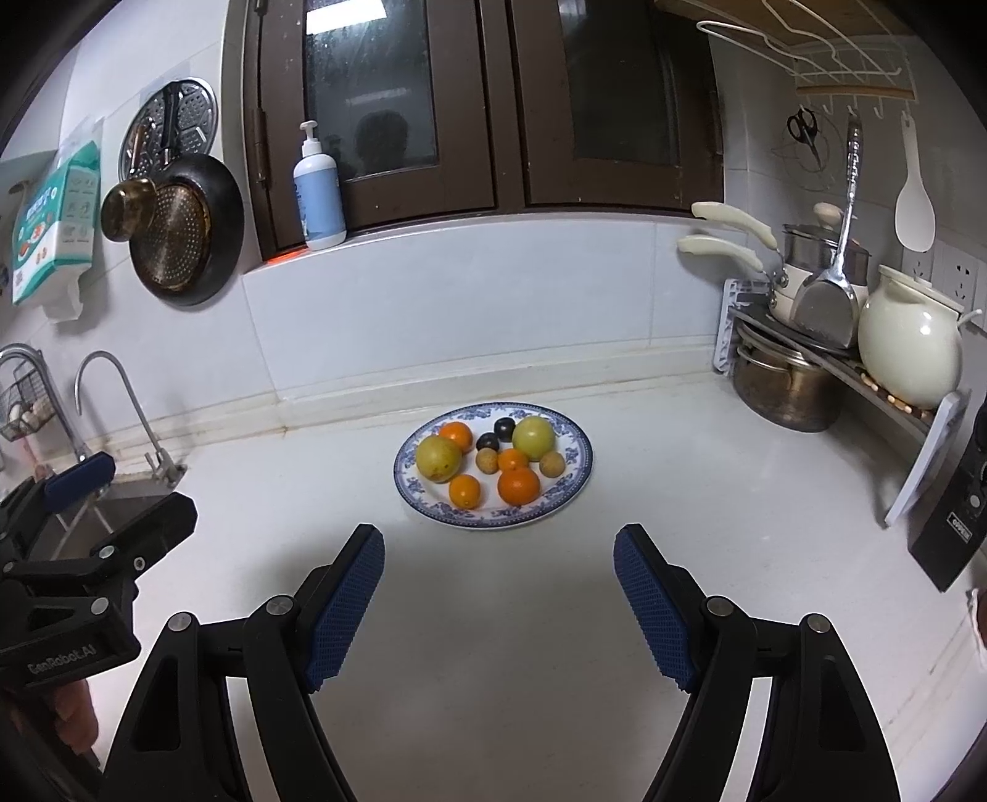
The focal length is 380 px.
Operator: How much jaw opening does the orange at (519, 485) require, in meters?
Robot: 0.040
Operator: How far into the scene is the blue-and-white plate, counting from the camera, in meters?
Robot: 0.370
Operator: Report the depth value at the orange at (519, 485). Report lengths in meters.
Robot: 0.348
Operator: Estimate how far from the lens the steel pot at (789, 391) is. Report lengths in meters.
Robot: 0.397
